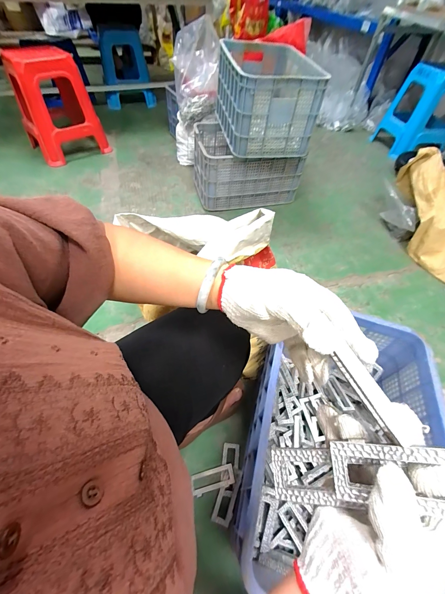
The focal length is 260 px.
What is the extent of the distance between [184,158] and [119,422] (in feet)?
5.765

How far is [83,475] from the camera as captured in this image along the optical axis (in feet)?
0.507

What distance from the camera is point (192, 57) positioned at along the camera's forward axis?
1380 mm

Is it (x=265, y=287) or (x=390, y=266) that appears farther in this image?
(x=390, y=266)

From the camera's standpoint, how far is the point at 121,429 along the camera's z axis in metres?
0.183

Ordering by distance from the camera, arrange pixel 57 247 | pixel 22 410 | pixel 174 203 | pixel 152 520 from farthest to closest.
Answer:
1. pixel 174 203
2. pixel 57 247
3. pixel 152 520
4. pixel 22 410

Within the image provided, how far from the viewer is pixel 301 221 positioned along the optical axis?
130.6 cm

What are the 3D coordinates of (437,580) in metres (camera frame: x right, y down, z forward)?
(0.141, 0.187, 0.170)

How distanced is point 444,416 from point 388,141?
8.166 feet

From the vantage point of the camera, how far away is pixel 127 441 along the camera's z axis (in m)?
0.182

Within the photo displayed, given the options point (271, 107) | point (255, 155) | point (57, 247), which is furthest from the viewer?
point (255, 155)

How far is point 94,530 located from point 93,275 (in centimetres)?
19.6

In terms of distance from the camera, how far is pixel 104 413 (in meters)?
0.177

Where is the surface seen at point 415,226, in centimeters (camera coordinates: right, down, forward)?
(85.7, -31.2, 114.3)

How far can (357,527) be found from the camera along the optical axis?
0.199 meters

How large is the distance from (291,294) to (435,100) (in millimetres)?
2239

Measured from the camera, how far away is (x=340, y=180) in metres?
1.579

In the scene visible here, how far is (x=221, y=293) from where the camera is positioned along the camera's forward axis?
0.899ft

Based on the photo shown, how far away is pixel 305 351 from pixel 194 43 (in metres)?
1.722

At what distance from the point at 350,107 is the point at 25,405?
2720 millimetres

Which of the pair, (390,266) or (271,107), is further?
(390,266)

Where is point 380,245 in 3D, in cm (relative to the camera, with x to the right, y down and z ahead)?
(77.2, -25.2, 126.2)

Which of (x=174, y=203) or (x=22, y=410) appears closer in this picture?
(x=22, y=410)
